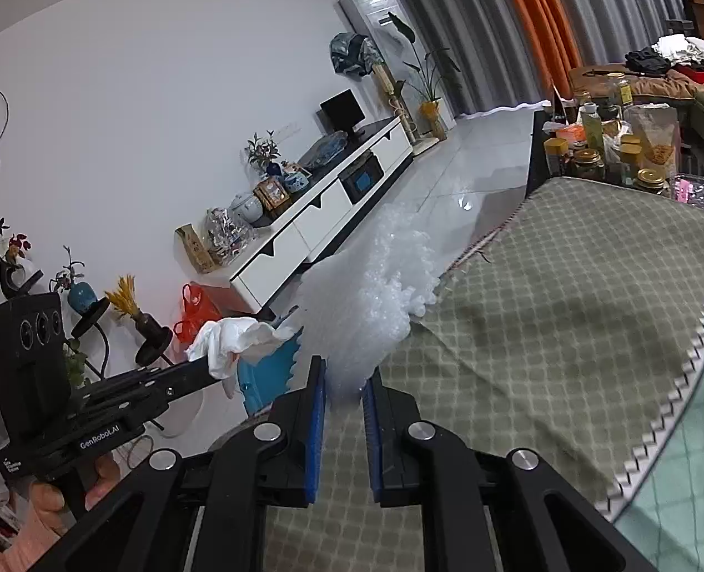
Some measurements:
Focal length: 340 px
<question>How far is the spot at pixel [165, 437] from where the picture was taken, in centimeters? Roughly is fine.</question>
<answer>141 cm.</answer>
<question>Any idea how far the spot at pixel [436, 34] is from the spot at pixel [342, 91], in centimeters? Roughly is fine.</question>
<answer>124 cm.</answer>
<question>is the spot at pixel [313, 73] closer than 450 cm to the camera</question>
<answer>Yes.</answer>
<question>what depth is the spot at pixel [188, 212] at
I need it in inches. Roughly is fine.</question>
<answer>67 in.</answer>
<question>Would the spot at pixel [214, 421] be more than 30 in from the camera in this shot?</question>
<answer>Yes.</answer>
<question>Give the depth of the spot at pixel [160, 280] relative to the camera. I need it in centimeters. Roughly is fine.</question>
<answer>158 cm.</answer>
